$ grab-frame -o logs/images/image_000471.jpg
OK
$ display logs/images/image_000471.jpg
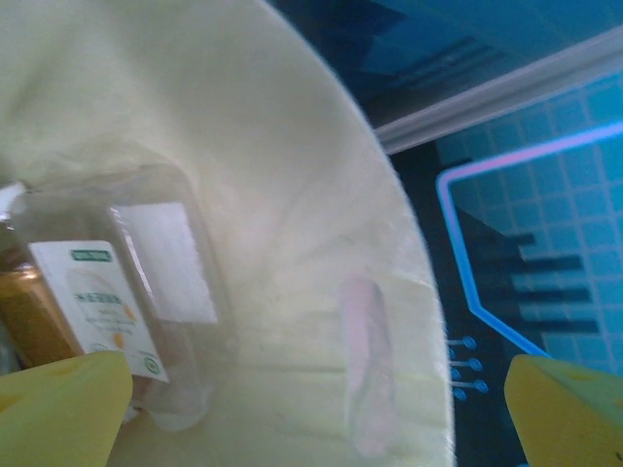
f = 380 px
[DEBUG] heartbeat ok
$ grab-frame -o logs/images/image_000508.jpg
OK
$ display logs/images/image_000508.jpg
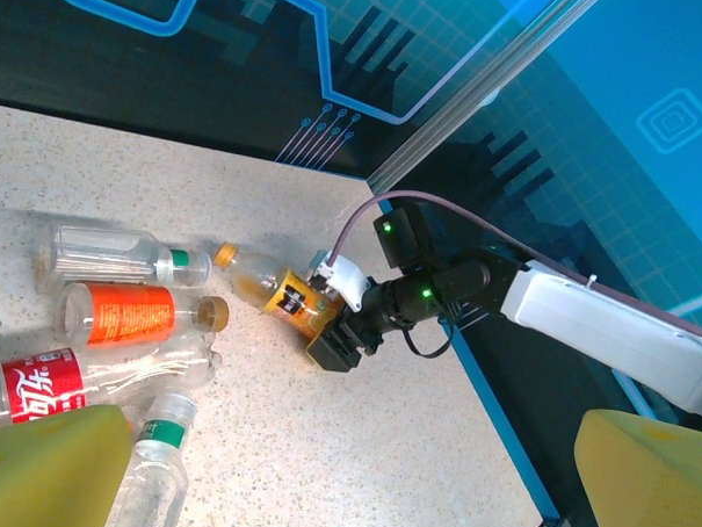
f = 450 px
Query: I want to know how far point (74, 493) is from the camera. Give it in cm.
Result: 7.7 centimetres.
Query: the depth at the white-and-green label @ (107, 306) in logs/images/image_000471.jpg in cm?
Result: 20.9 centimetres.
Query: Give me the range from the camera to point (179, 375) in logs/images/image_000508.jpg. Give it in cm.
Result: 40.4 centimetres.
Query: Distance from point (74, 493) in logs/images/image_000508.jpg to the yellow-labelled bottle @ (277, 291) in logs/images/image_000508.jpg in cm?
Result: 45.6 centimetres.
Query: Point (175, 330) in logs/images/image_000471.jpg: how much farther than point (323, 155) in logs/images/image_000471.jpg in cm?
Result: 5.8 centimetres.
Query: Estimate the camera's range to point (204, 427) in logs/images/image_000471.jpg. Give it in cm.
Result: 25.0 centimetres.
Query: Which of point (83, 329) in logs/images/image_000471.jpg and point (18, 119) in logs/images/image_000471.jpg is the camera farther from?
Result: Point (83, 329) in logs/images/image_000471.jpg.
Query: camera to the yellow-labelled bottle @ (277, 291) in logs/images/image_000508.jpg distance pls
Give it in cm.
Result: 53.2 centimetres.
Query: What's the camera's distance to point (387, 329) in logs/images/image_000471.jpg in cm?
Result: 18.7 centimetres.
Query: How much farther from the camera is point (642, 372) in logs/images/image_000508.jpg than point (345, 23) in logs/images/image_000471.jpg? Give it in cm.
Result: 18.2 centimetres.
